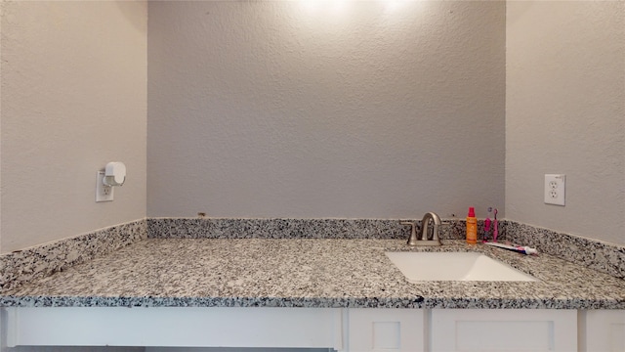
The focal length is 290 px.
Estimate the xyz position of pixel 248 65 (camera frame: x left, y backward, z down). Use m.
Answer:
(0.29, -1.30, -0.50)

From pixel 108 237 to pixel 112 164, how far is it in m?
0.27

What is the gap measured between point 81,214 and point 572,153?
1.65 meters

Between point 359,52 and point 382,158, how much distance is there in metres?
0.49

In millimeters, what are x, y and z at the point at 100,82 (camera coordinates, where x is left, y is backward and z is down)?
(764, -1038, -335)

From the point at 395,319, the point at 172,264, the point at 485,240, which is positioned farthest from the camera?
the point at 485,240

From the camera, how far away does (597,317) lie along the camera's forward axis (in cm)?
70

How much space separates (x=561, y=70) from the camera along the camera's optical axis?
1.01 m

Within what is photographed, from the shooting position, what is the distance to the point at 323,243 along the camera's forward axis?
121cm

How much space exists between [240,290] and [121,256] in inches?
22.5

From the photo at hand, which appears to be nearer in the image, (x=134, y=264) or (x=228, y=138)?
(x=134, y=264)

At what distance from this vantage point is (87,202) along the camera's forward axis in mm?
984

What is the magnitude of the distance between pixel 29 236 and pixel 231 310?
597mm

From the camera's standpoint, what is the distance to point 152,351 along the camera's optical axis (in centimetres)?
141

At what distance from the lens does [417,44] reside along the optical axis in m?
1.29

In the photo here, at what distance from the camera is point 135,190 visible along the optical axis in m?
1.24

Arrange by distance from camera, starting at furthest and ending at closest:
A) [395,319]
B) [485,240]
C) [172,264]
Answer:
[485,240] → [172,264] → [395,319]

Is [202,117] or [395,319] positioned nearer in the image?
[395,319]

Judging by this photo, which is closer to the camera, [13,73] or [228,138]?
[13,73]

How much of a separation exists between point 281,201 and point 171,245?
0.48 metres

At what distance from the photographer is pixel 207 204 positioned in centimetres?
131

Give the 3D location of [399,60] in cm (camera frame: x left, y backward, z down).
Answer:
(-39, -129, -52)

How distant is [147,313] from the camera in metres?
0.74
